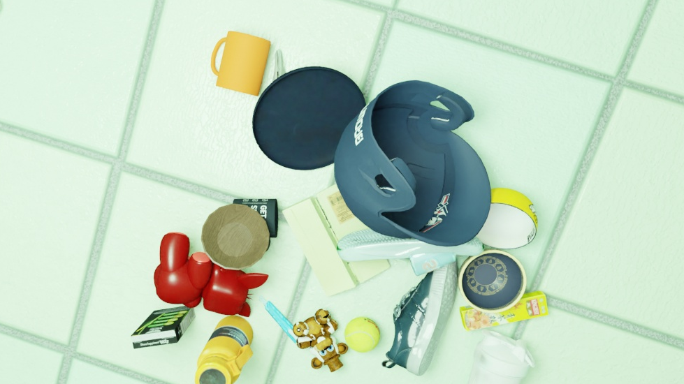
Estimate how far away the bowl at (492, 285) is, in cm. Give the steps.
Opposite edges: (458, 281), (526, 281)
True size parallel to the image plane ≈ 12.1 cm
Apparent size = 526 - 458 = 68 px
Focal length ≈ 640 px
Distance from the camera = focal length * true size / apparent size = 640 * 12.1 / 68 = 113.9 cm
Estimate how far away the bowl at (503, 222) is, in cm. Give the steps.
Opposite edges: (507, 188), (507, 249)
True size parallel to the image plane ≈ 10.6 cm
Apparent size = 249 - 188 = 61 px
Distance from the camera = focal length * true size / apparent size = 640 * 10.6 / 61 = 111.2 cm
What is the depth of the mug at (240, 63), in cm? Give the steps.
Opposite edges: (246, 33), (232, 90)
True size parallel to the image plane ≈ 10.4 cm
Apparent size = sqrt((246 - 232)^2 + (90 - 33)^2) = 59 px
Distance from the camera = focal length * true size / apparent size = 640 * 10.4 / 59 = 112.8 cm
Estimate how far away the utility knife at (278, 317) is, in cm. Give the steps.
Opposite edges: (259, 297), (297, 341)
True size parallel to the image plane ≈ 11.1 cm
Apparent size = sqrt((297 - 259)^2 + (341 - 297)^2) = 58 px
Distance from the camera = focal length * true size / apparent size = 640 * 11.1 / 58 = 122.5 cm
